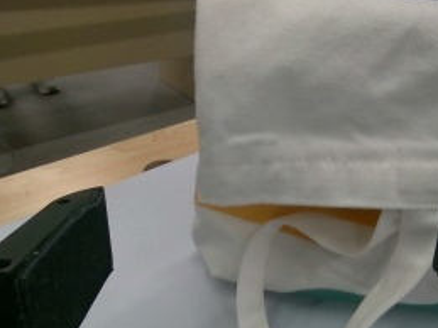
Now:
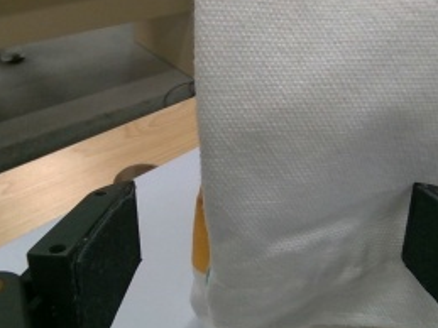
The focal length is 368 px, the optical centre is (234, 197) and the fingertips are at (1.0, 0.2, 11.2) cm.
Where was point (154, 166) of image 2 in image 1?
[168, 161]
